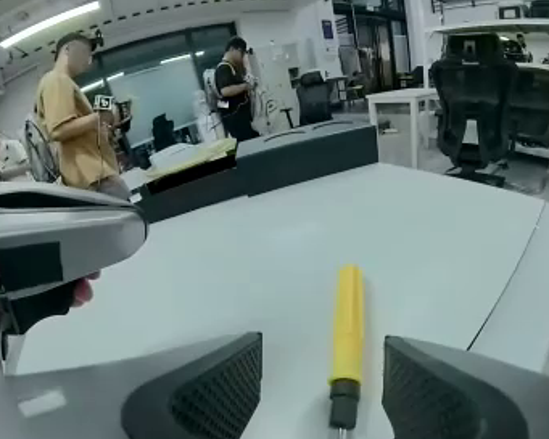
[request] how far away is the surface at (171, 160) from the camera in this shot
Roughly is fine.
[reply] 131 centimetres
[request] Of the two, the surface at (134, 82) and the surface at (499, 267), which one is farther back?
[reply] the surface at (134, 82)
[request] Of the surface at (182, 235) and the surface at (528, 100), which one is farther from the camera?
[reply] the surface at (528, 100)
